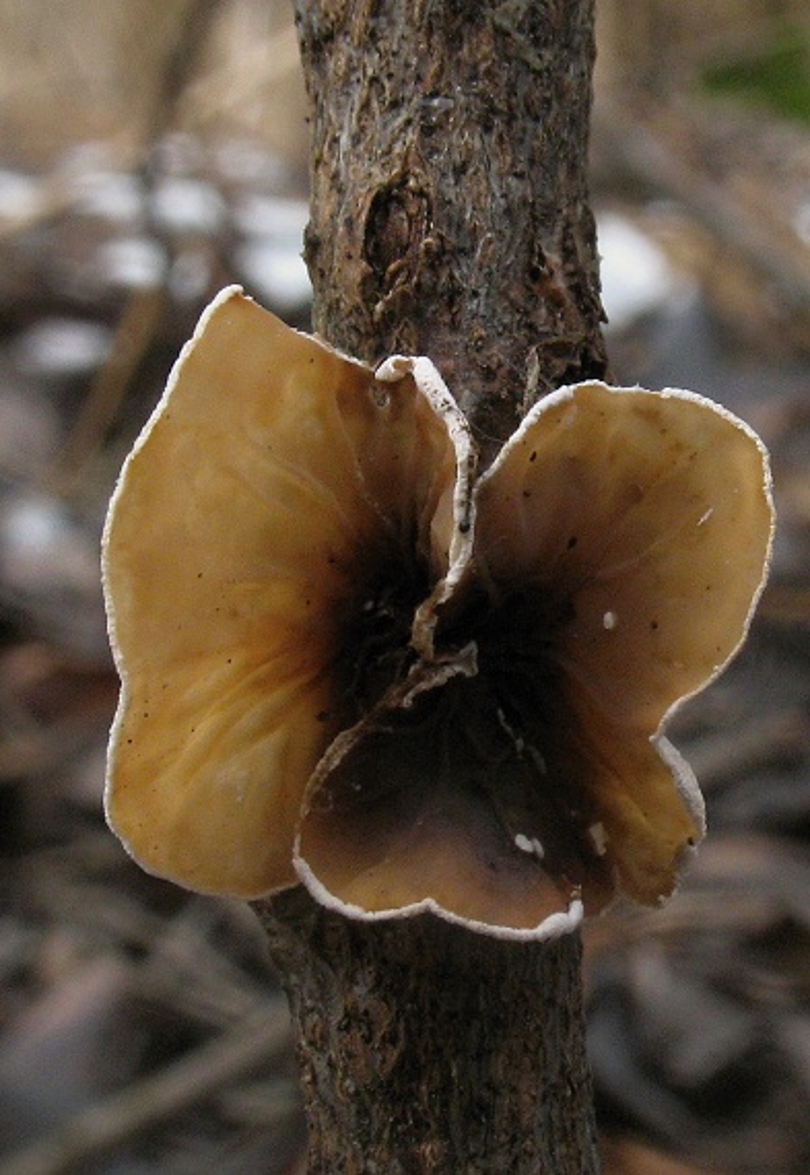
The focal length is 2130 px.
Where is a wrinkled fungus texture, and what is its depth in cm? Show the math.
Position in the image: (419, 629)
Endpoints: (110, 611), (734, 648)
Span in pixels = sqrt((734 - 110)**2 + (648 - 611)**2) = 625 px
True span ~ 2.5 cm
Depth = focal length * true span / span in pixels = 2130 * 2.5 / 625 = 8.5 cm
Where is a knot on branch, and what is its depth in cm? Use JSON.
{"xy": [396, 242], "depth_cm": 8.5}
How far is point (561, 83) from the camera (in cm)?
8.6
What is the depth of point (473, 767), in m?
0.087
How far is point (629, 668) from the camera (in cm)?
8.4
